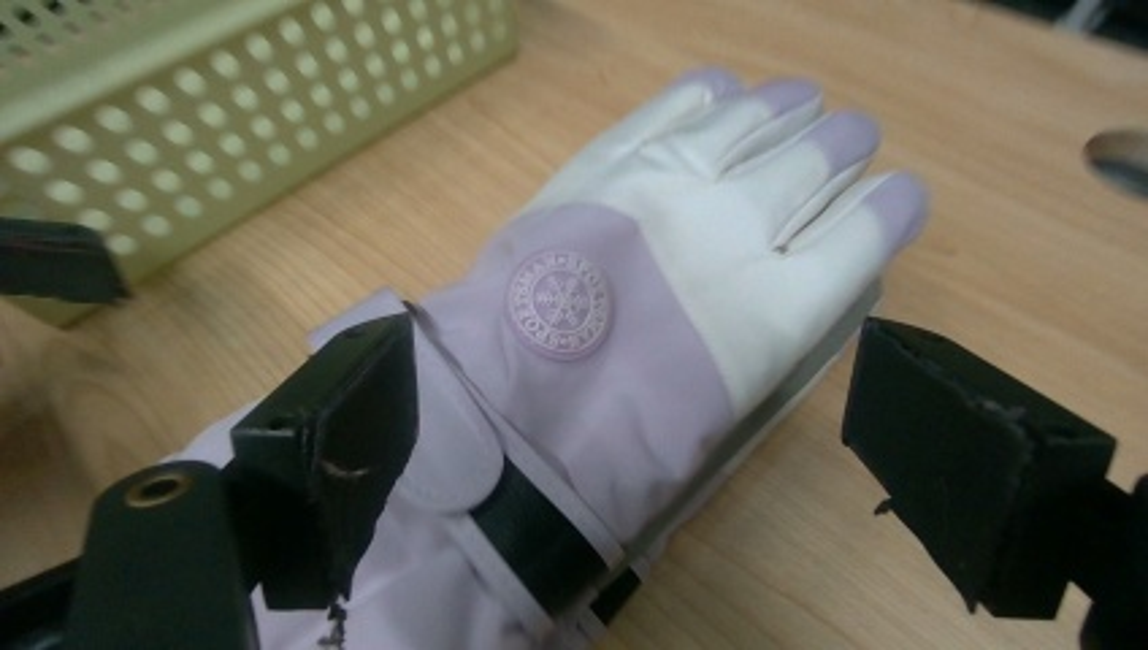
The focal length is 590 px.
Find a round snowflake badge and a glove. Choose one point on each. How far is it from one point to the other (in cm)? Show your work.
Round snowflake badge: at (559, 291), depth: about 15.2 cm
Glove: at (632, 334), depth: about 15.2 cm
Difference across the image: about 2.2 cm
Depth difference = 15.2 - 15.2 = 0.0 cm
Total distance = sqrt(difference across the image^2 + depth difference^2) = sqrt(2.2^2 + 0.0^2) = 2.2 cm
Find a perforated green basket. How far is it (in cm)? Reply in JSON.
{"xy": [180, 101], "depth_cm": 22.7}
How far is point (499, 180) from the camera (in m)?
0.29
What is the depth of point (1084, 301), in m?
0.23
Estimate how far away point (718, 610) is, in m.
0.18
